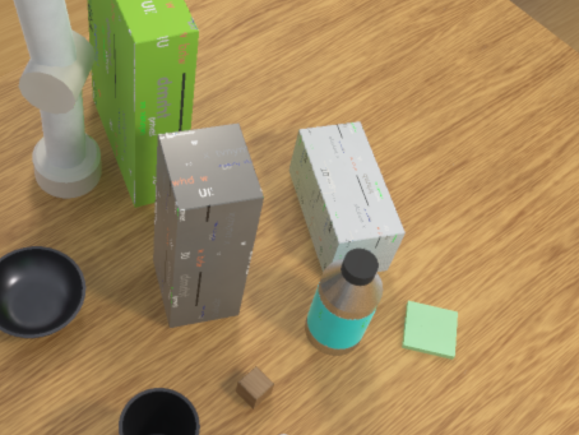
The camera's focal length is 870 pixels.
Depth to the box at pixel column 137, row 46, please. About 70.3 cm
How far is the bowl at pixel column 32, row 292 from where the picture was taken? About 81.6 cm
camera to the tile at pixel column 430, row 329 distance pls About 85.7 cm
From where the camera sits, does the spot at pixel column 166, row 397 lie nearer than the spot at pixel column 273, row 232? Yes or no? Yes
